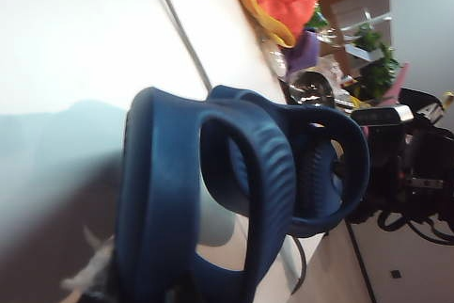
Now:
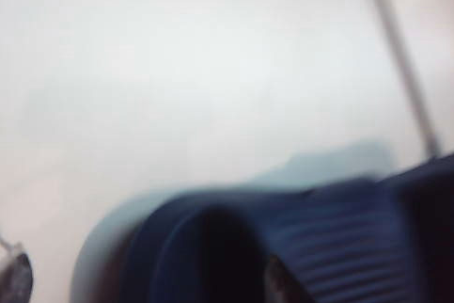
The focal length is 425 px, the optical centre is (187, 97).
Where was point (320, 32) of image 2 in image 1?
[118, 31]
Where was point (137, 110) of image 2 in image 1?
out of view
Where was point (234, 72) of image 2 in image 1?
[48, 64]
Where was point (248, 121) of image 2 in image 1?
[65, 102]
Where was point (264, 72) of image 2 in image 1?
[74, 63]
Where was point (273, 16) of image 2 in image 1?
[77, 18]
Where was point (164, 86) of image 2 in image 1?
out of view
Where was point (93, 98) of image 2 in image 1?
out of view
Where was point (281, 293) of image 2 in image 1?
on the gripper
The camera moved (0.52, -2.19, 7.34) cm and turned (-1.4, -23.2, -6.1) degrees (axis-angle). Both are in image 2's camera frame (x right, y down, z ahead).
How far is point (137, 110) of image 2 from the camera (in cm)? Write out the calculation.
Same point in image 1: out of view, so can't triangulate
Depth by eye ≈ 20.5 cm
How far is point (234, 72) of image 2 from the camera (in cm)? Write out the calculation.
Same point in image 1: (48, 64)
Lens distortion: small
Corrected for the turn = (48, 64) rotated by (1.4, 23.2, 6.1) degrees = (229, 50)
Parallax in y = 50 - 72 = -22 px
Pixels from centre = 50 - 97 = -47 px
Depth = (focal length · move down - pixels from centre · move ahead) / parallax = (425 · (-2.19) - (-47) · 7.34) / (-22) = (-930.75 - (-344.98)) / (-22) = -585.77 / (-22) = 26.6 cm
